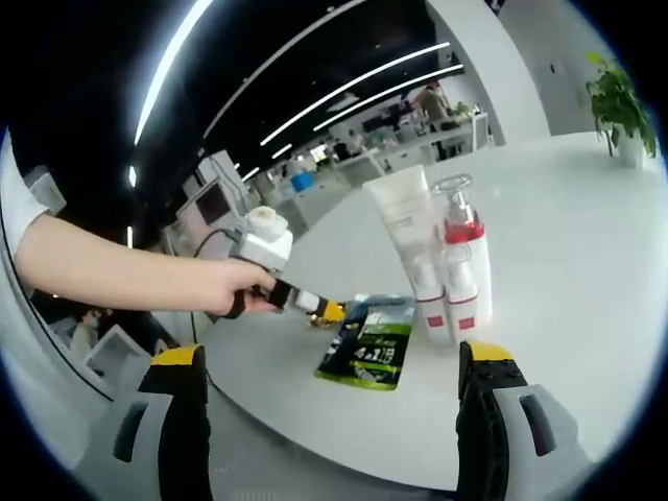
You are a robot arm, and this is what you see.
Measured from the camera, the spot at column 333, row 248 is 24.9 in away.
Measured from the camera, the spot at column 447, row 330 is 7.4 in away.
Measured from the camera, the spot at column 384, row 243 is 19.9 in away.
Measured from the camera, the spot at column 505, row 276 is 9.2 in away.
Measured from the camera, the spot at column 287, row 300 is 11.1 in away.
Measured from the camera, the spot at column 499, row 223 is 13.0 in away.
